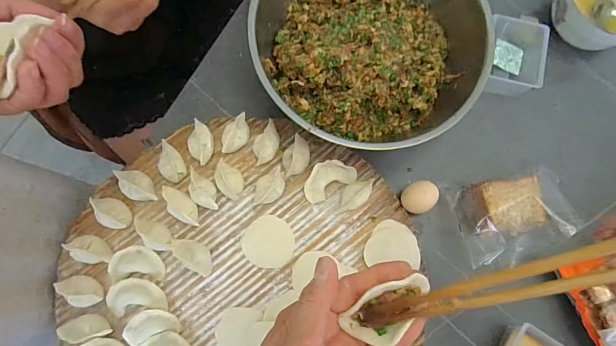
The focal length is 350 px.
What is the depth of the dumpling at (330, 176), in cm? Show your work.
Edges: (306, 198), (354, 168)
Actual span: about 7.1 cm
Span in pixels = sqrt((354 - 306)^2 + (198 - 168)^2) = 57 px
Distance = focal length * actual span / span in pixels = 350 * 7.1 / 57 = 43.6 cm
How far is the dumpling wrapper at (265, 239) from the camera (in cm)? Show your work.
Edges: (240, 242), (295, 242)
Actual span: about 6.6 cm
Span in pixels = 295 - 240 = 55 px
Distance = focal length * actual span / span in pixels = 350 * 6.6 / 55 = 42.0 cm
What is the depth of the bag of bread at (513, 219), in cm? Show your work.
Edges: (459, 234), (566, 199)
Actual span: about 14.0 cm
Span in pixels = sqrt((566 - 459)^2 + (234 - 199)^2) = 113 px
Distance = focal length * actual span / span in pixels = 350 * 14.0 / 113 = 43.4 cm
